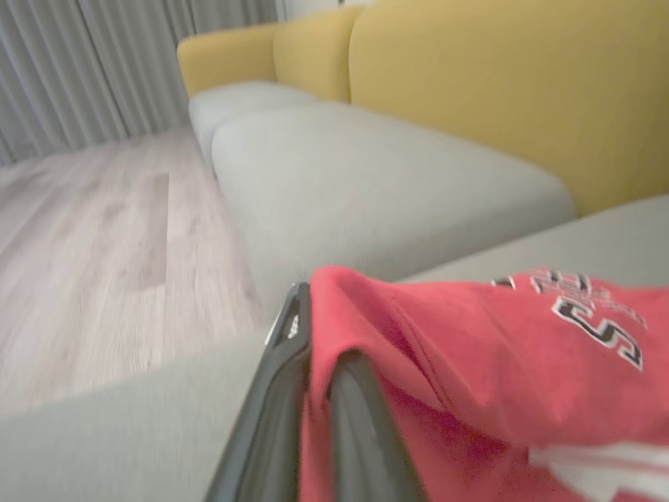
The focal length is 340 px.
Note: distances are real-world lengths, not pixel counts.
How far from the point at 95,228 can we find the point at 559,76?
1.68m

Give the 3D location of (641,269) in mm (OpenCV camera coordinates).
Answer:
(301, 18, 341)

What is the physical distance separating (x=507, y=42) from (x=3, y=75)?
3.54m

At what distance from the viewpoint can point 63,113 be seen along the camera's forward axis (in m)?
2.71

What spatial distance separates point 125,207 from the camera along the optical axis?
5.260ft

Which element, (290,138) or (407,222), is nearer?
(407,222)

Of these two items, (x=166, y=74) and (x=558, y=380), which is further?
(x=166, y=74)

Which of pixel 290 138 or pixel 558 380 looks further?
pixel 290 138

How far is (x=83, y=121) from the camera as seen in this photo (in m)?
2.79

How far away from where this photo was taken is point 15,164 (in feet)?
8.70

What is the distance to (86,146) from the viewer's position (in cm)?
288.2

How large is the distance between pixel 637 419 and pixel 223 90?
2310mm

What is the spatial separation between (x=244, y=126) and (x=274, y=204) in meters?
0.62

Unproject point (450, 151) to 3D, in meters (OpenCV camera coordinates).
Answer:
(0.239, -0.205, 0.729)

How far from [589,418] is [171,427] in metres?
0.27

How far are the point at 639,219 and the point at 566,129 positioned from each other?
0.28 metres

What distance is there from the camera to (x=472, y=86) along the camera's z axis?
2.716 feet

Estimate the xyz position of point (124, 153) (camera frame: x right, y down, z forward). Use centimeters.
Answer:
(-161.1, -75.5, 252.1)

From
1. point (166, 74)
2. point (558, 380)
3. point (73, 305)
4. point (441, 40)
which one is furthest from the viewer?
point (166, 74)

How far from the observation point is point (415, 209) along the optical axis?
547 mm

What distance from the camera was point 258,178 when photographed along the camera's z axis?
0.75 metres

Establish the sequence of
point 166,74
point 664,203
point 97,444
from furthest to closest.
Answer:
point 166,74, point 664,203, point 97,444

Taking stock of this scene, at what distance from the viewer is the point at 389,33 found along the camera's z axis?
109.0 cm
